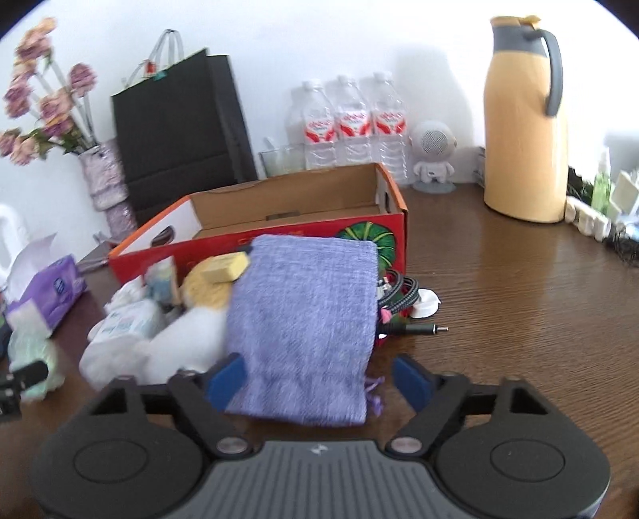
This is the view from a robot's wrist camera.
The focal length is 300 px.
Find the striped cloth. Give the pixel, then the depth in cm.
The camera can't see the striped cloth from here.
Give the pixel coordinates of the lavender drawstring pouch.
x=306, y=319
